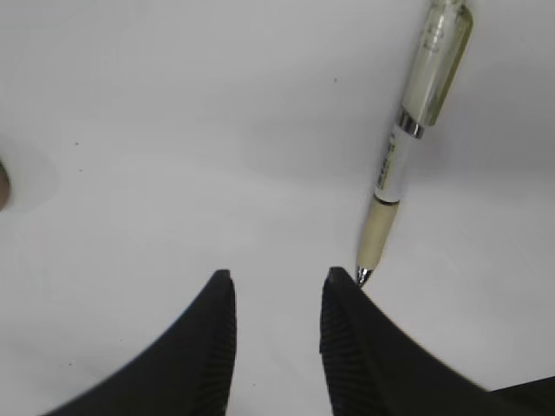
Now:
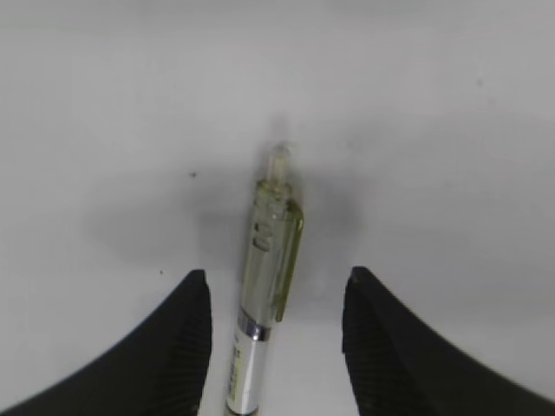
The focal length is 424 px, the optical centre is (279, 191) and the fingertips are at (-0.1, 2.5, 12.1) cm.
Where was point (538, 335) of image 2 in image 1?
out of view
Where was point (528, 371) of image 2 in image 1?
out of view
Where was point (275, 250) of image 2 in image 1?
[444, 50]
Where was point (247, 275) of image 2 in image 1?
[412, 76]
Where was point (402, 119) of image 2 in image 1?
out of view
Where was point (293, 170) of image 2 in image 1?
out of view
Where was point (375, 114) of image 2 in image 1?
out of view
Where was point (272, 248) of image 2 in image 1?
[442, 48]
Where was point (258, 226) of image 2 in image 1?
[431, 29]
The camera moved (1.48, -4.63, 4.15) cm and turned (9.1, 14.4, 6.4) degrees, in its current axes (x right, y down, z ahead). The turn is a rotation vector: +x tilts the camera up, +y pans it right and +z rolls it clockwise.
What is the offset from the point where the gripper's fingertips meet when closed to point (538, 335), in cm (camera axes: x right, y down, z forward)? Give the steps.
Match in image 1: out of view, so can't triangulate
Estimated depth ≈ 14.4 cm
Right of the camera = (x - centre x) * depth / focal length = (538 - 279) * 14.4 / 424 = 8.8 cm
Down from the camera = (y - centre y) * depth / focal length = (335 - 191) * 14.4 / 424 = 4.9 cm
Offset = (right, down, depth) - fingertips = (8.8, 4.9, 14.4) - (-0.1, 2.5, 12.1) = (8.9, 2.4, 2.3) cm
Is that point where the fingertips would close? no
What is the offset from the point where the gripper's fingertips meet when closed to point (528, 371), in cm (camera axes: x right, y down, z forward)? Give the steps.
Match in image 1: out of view, so can't triangulate
Estimated depth ≈ 14.9 cm
Right of the camera = (x - centre x) * depth / focal length = (528 - 279) * 14.9 / 424 = 8.8 cm
Down from the camera = (y - centre y) * depth / focal length = (371 - 191) * 14.9 / 424 = 6.3 cm
Offset = (right, down, depth) - fingertips = (8.8, 6.3, 14.9) - (-0.1, 2.5, 12.1) = (8.9, 3.8, 2.8) cm
Is that point where the fingertips would close? no
